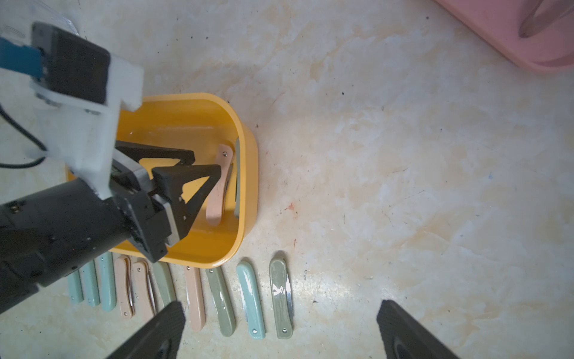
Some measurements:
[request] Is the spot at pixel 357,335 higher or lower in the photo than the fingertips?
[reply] lower
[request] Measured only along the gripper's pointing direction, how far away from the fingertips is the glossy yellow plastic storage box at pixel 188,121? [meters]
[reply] 0.205 meters
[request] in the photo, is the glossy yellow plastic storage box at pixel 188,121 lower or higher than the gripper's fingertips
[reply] higher
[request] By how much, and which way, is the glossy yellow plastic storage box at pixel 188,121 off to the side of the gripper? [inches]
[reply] left: 4.9 inches
